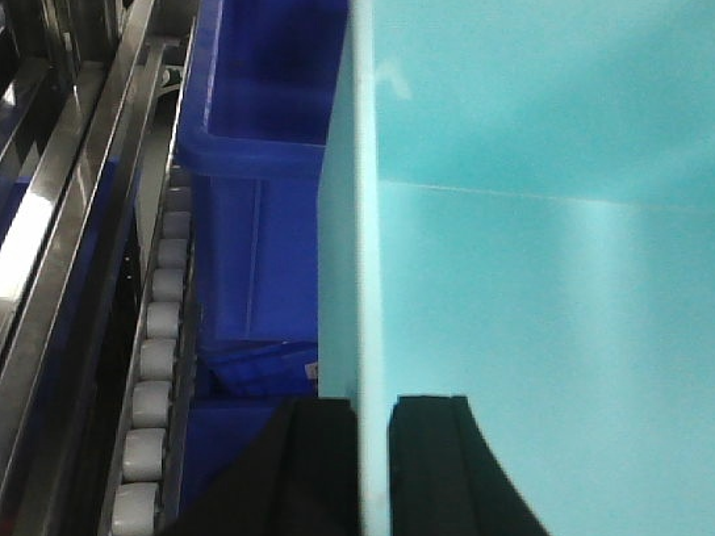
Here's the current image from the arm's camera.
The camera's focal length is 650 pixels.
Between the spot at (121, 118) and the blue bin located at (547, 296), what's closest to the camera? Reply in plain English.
Of the spot at (121, 118) and the blue bin located at (547, 296), the lower depth value goes to the blue bin located at (547, 296).
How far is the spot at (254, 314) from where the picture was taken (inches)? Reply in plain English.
In this image, the depth of the spot at (254, 314) is roughly 18.8 in.
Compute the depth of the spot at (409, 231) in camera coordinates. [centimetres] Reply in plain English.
The spot at (409, 231) sits 24.8 cm from the camera.
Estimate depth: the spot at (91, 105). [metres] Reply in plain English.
The z-distance from the camera to the spot at (91, 105) is 0.684 m.
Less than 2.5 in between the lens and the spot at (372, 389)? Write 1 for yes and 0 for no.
0
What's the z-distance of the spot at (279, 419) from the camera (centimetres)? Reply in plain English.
The depth of the spot at (279, 419) is 10.5 cm.
